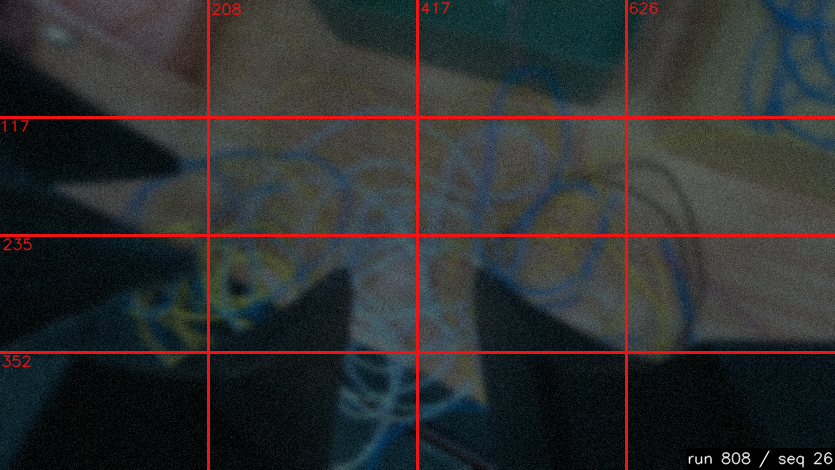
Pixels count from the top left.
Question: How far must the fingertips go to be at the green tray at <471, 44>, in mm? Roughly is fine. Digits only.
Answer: 167

